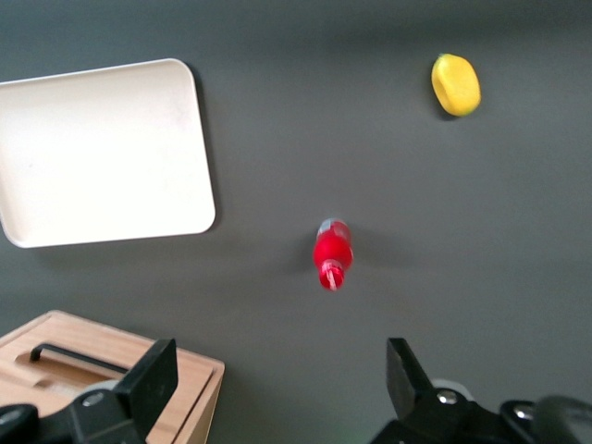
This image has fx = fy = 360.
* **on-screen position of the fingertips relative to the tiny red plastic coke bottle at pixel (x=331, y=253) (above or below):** below
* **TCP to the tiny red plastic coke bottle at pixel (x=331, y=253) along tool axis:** 27.3 cm
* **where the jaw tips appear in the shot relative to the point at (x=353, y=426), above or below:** above
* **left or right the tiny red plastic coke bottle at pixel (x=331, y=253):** right
